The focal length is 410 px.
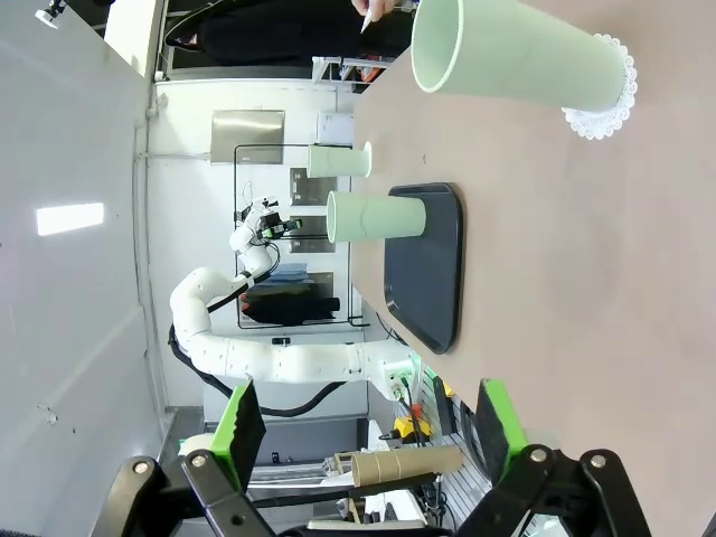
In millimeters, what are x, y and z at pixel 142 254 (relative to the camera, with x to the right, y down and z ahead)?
(-2370, -296, 3974)

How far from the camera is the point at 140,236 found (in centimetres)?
390.6

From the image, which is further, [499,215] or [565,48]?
[499,215]

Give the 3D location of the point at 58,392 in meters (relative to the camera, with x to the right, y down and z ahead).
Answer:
(-2.040, 0.745, 2.132)

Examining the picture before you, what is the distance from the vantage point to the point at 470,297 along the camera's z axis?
0.540 metres

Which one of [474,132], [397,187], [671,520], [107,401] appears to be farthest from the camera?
[107,401]

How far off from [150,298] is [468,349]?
450.3 centimetres

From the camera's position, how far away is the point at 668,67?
7.97 inches

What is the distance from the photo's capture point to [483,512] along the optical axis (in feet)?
0.259

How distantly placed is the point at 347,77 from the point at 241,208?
1.833 metres

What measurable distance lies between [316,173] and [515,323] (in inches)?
28.58

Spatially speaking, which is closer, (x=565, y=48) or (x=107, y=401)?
(x=565, y=48)

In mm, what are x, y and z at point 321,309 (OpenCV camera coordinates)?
(-443, 311, 4556)

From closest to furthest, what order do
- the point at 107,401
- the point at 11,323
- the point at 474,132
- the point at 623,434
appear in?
the point at 623,434
the point at 474,132
the point at 11,323
the point at 107,401

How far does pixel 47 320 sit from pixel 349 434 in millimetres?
4093

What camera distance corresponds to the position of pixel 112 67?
2724 mm

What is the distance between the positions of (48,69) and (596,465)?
2.963 meters

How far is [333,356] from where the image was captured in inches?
43.13

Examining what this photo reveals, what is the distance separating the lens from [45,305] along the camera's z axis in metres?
2.053

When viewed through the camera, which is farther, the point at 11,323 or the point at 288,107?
the point at 288,107

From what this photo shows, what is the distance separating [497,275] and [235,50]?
2.401 m

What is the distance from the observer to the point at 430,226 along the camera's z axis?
65.8cm

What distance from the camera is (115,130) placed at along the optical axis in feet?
10.108
